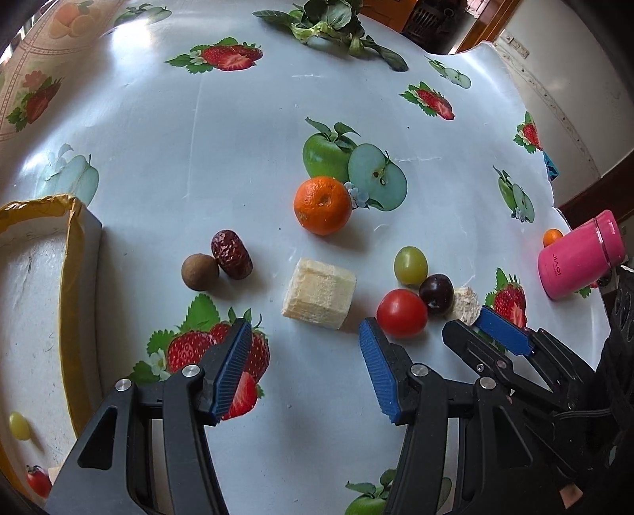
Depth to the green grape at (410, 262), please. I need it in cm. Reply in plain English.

From the lens, the green grape at (410, 262) is about 14.9 centimeters away.

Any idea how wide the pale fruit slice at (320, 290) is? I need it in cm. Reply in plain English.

Measured across, the pale fruit slice at (320, 290) comes to 3.2 centimeters.

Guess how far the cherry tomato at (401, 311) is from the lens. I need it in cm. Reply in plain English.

In camera coordinates, the cherry tomato at (401, 311) has a depth of 12.9 centimeters.

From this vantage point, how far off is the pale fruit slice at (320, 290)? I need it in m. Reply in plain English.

Measured from the camera, the pale fruit slice at (320, 290) is 0.117 meters away.

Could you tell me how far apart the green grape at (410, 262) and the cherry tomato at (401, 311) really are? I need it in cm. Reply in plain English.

Taking depth into account, the green grape at (410, 262) and the cherry tomato at (401, 311) are 3.7 centimeters apart.

